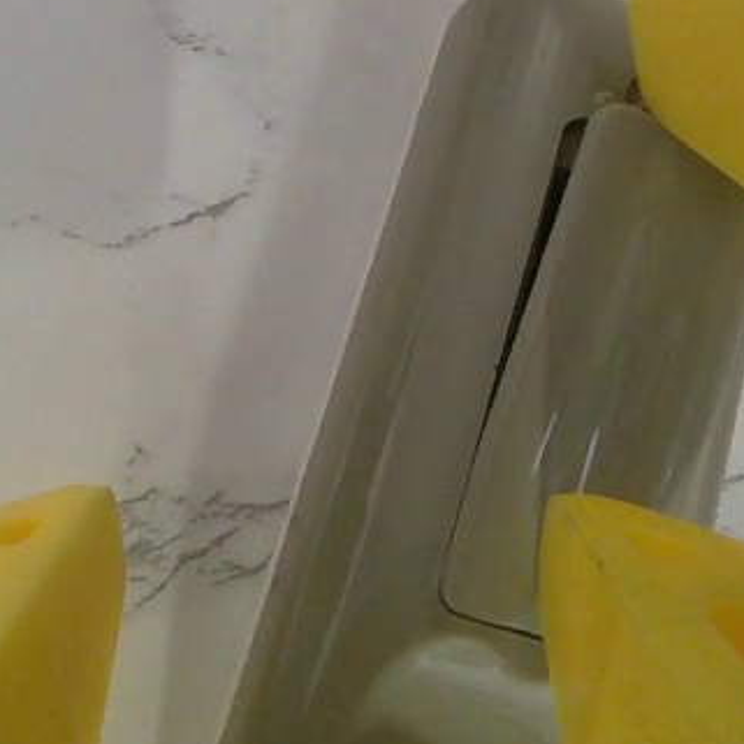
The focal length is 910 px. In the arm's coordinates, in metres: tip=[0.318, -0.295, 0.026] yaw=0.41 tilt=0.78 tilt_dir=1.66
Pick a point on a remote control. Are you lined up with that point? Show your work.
Remote control: pixel (395, 402)
Spot straight below the gripper: (332, 538)
Gap right in the picture ≈ 0.005 m
Gap up in the picture ≈ 0.014 m
Picture right, in the arm's axes = (cos(yaw), sin(yaw)) = (cos(0.41), sin(0.41)) = (0.917, 0.399)
Picture up, in the arm's axes = (-sin(yaw), cos(yaw)) = (-0.399, 0.917)
Move = gap right × picture right + gap up × picture up = 0.005 × (0.917, 0.399) + 0.014 × (-0.399, 0.917) = (-0.001, 0.015) m
Goal = tip + move = (0.318, -0.295) + (-0.001, 0.015) = (0.317, -0.280) m
Distance to move = √((-0.001)² + 0.015²) = 0.015 m
Lined up (within 0.02 m)? 0.015 < 0.02, so yes
